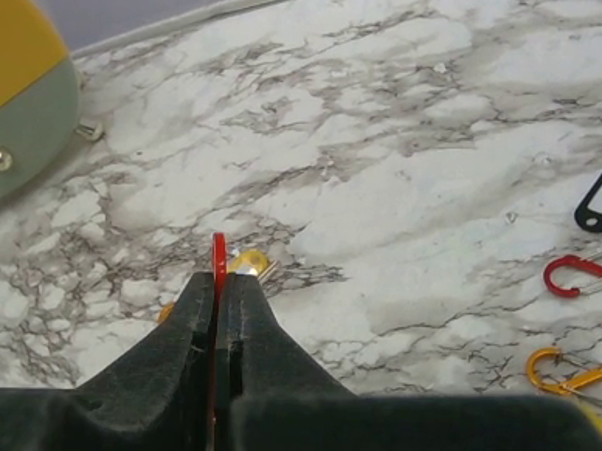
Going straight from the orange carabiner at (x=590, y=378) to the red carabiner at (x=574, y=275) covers 5.9 cm.
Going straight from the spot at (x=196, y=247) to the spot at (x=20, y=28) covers 24.9 cm.
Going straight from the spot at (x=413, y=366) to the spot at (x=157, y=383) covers 27.1 cm.
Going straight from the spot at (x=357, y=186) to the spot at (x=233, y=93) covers 18.9 cm.
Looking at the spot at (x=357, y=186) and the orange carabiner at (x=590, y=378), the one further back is the spot at (x=357, y=186).
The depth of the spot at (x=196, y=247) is 45.7 cm.
